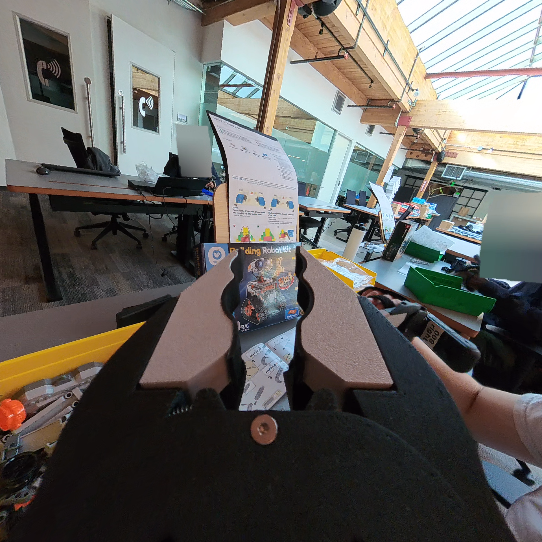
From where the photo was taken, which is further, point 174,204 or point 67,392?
point 174,204

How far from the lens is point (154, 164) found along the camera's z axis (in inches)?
158.40

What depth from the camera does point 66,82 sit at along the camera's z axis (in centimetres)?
298.6

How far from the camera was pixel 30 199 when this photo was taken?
1390 mm

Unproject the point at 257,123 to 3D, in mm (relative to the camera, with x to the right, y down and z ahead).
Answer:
(-188, -2063, 3187)

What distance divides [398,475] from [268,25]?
566.3cm

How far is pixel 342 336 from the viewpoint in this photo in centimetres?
7.6

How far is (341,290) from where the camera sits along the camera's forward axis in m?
0.097

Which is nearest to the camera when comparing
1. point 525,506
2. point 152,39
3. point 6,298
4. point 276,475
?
point 276,475

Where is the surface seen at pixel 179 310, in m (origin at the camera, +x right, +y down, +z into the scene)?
(-0.035, 0.015, 0.088)

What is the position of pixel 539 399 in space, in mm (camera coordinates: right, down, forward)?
(424, 203, 360)

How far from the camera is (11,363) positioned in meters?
0.298

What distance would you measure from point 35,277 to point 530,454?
2.516m

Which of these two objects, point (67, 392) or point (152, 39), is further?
point (152, 39)

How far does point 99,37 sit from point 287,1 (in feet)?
8.145

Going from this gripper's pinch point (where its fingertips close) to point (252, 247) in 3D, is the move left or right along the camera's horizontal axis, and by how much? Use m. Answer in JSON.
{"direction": "left", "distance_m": 0.046}

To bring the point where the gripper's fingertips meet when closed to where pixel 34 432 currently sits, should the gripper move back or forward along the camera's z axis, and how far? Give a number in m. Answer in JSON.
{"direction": "forward", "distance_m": 0.133}

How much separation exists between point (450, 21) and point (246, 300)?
6.746m

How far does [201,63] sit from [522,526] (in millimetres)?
5578

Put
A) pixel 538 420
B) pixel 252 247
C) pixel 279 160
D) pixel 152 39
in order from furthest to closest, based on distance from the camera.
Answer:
pixel 152 39 → pixel 279 160 → pixel 252 247 → pixel 538 420

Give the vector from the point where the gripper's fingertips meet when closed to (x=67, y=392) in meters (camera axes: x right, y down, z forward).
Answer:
(-0.290, 0.189, 0.172)

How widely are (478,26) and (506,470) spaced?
6.695m

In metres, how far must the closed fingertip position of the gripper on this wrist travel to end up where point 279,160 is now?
0.686

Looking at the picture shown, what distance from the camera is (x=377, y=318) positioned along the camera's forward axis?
0.084 meters

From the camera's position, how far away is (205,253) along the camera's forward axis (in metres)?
0.507

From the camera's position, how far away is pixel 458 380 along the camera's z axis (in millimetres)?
437

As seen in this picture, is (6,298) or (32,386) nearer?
(32,386)
